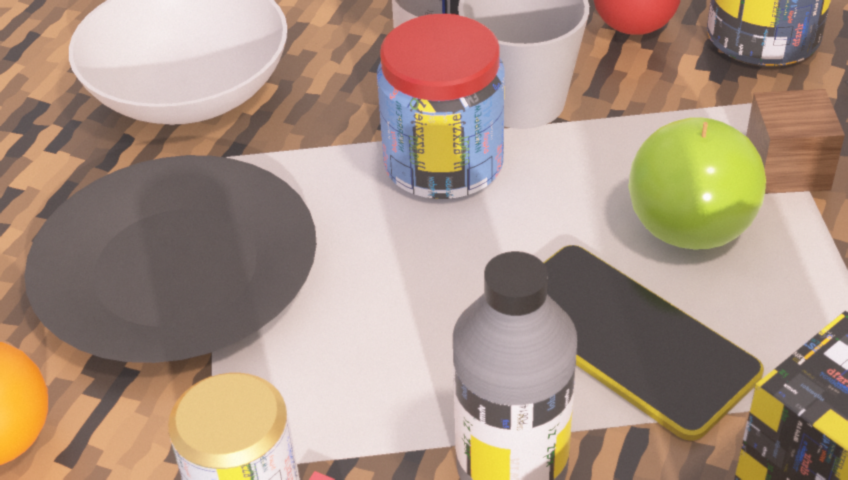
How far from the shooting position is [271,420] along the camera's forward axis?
0.577m

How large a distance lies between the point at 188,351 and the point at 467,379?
0.660ft

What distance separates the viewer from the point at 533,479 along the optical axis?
68.0 centimetres

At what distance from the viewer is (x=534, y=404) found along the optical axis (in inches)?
25.01

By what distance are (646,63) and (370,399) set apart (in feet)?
1.197

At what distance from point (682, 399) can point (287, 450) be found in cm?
25.3

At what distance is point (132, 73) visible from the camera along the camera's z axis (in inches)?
38.18

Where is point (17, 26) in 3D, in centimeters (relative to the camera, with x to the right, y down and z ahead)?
(-32.0, -16.8, 102.9)

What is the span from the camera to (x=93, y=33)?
3.142ft

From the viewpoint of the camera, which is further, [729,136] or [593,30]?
[593,30]

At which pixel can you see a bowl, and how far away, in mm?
(177,55), 987 mm

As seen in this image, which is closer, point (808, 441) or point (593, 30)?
point (808, 441)

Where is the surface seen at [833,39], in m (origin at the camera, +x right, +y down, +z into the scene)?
(0.306, -0.150, 0.979)

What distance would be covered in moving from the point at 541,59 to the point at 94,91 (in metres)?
0.304

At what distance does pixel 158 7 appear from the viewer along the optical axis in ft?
3.245

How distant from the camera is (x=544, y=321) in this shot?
621 mm

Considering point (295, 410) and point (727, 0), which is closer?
point (295, 410)

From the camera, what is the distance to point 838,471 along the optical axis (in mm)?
587

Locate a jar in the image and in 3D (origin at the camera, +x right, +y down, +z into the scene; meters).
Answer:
[441,106], at (0.011, -0.083, 0.810)
